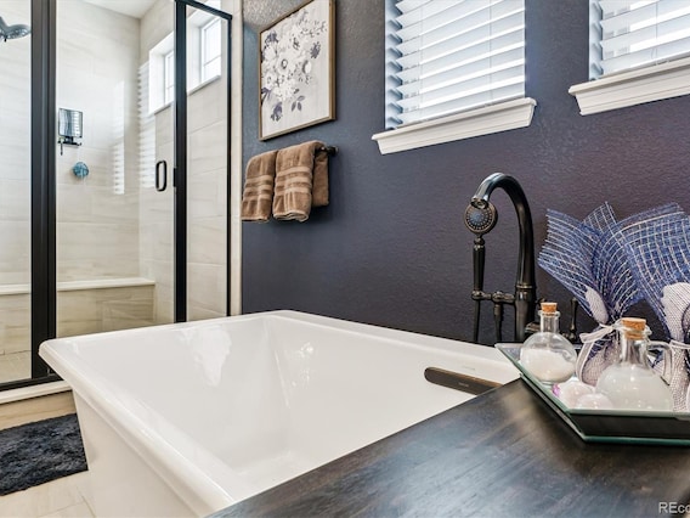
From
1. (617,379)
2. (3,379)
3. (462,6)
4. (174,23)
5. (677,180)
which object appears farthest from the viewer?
(174,23)

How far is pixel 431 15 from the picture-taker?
1.57 metres

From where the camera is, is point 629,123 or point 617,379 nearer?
point 617,379

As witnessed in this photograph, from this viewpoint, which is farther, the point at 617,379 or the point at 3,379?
the point at 3,379

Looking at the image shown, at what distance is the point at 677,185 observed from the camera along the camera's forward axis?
3.46 feet

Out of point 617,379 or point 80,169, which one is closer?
point 617,379

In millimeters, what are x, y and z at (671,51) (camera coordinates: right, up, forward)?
(802, 509, 1070)

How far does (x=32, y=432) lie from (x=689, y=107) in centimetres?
268

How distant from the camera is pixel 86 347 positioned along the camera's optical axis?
1353 mm

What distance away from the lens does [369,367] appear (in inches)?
56.1

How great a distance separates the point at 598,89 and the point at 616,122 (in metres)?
0.10

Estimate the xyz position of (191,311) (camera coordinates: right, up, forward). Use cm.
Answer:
(-97, -33, 278)

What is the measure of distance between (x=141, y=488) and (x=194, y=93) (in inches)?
97.7

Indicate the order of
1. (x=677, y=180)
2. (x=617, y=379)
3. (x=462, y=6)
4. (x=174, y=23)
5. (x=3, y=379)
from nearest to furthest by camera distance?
(x=617, y=379) → (x=677, y=180) → (x=462, y=6) → (x=3, y=379) → (x=174, y=23)

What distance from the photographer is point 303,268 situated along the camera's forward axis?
216 centimetres

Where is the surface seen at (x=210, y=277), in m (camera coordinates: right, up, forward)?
(-0.83, -0.12, 2.72)

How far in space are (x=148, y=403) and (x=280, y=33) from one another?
1855mm

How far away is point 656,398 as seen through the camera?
0.59m

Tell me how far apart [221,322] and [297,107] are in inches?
43.2

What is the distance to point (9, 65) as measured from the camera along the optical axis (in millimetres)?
2223

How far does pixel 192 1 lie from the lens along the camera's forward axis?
2605 millimetres

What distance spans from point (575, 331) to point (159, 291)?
2.49m

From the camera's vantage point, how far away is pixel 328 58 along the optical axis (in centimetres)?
195
